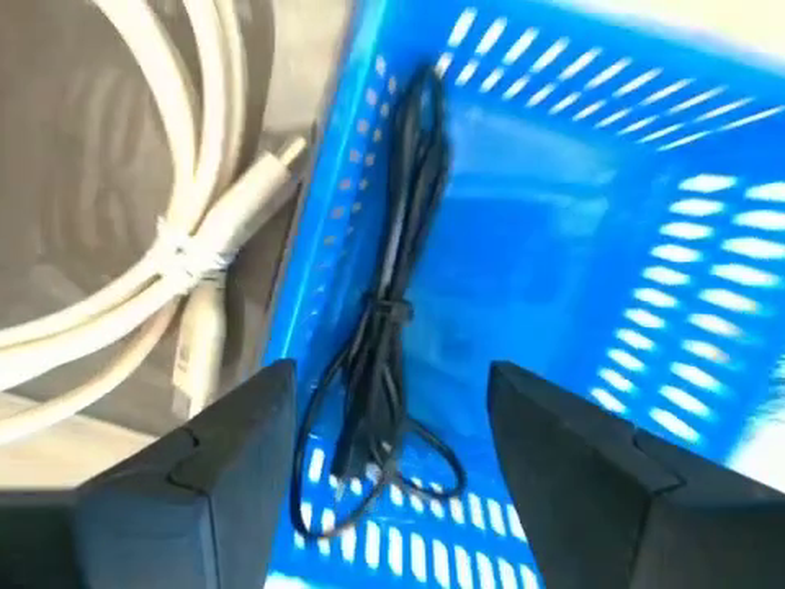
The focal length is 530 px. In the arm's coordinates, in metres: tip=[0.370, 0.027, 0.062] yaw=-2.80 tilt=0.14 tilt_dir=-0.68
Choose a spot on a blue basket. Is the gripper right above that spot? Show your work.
Blue basket: pixel (612, 246)
Where the gripper would land: (396, 312)
Offset right in the image ≈ 0.070 m
Offset up in the image ≈ 0.018 m
Image right, in the arm's axes = (cos(yaw), sin(yaw)) = (cos(-2.80), sin(-2.80)) = (-0.942, -0.335)
Image up, in the arm's axes = (-sin(yaw), cos(yaw)) = (0.335, -0.942)
Move = offset right × image right + offset up × image up = 0.070 × (-0.942, -0.335) + 0.018 × (0.335, -0.942) = (-0.060, -0.040) m
Goal = tip + move = (0.370, 0.027) + (-0.060, -0.040) = (0.310, -0.013) m
Length of the move = √((-0.060)² + (-0.040)²) = 0.072 m
Lined up (within 0.02 m)? 0.072 ≥ 0.02, so no
